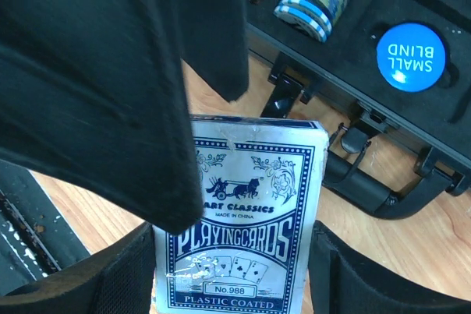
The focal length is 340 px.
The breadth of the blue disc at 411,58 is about 4.9 centimeters.
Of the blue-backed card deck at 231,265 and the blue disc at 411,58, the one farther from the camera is the blue disc.
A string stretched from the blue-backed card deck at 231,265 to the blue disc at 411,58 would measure 20.1 centimeters.
